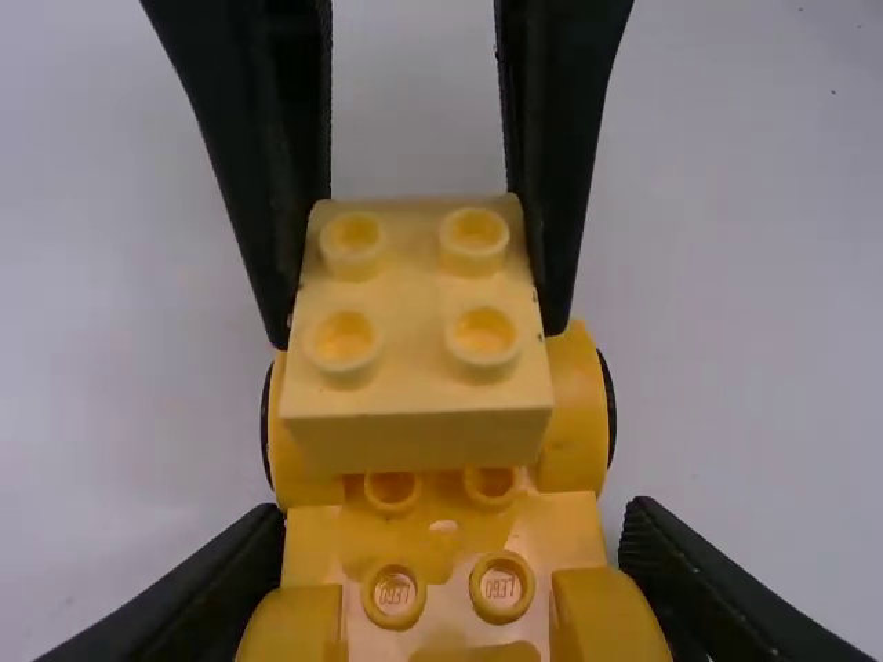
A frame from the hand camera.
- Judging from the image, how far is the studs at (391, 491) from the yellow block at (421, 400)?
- 0.027 m
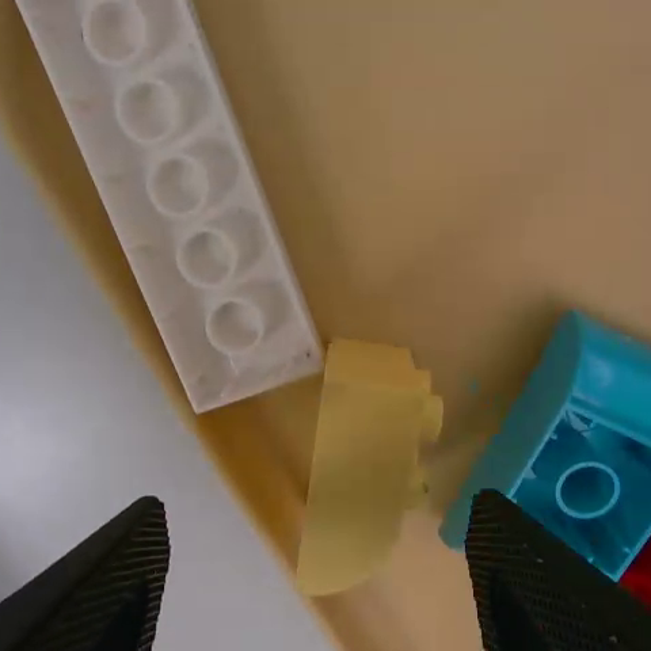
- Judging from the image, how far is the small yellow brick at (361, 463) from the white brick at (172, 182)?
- 0.072 m
